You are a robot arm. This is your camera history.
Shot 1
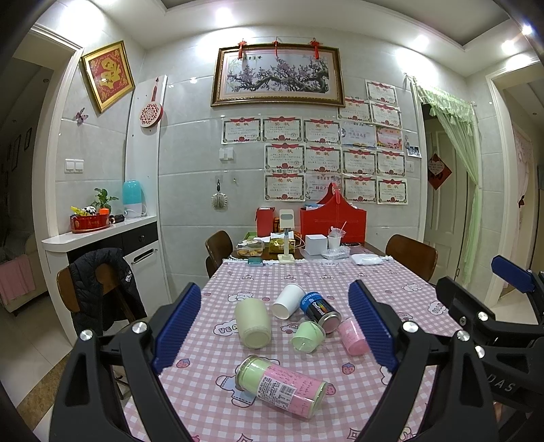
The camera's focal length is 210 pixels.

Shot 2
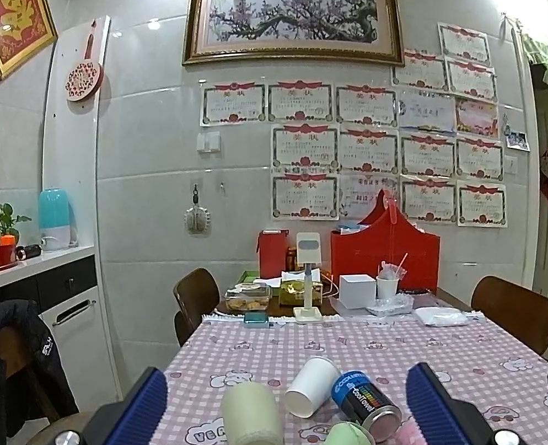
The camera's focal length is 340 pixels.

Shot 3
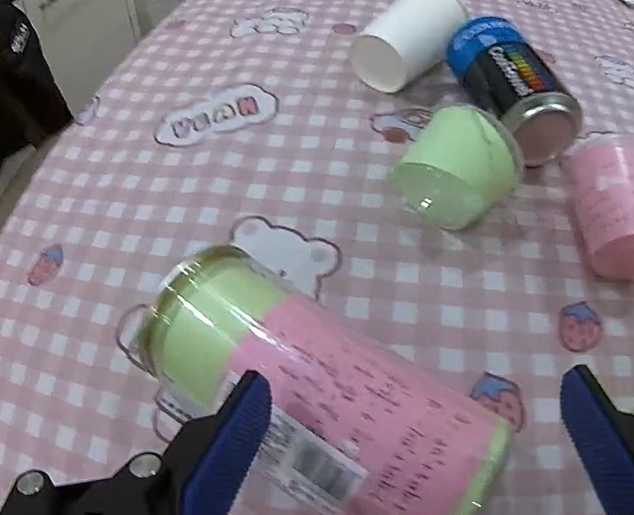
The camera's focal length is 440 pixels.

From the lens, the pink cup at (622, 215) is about 0.189 metres away.
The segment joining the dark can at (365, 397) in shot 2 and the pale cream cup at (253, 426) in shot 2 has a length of 0.159 metres.
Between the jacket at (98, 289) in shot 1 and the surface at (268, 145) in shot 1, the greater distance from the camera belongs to the surface at (268, 145) in shot 1.
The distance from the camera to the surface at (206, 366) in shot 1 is 0.331 metres.
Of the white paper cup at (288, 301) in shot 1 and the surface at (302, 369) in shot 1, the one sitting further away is the white paper cup at (288, 301) in shot 1.
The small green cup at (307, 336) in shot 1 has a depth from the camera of 0.371 metres.
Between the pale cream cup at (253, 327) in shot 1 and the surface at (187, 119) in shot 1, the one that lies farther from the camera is the surface at (187, 119) in shot 1.
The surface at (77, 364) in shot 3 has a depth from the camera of 0.214 metres.
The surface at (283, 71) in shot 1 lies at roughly 1.233 metres from the camera.
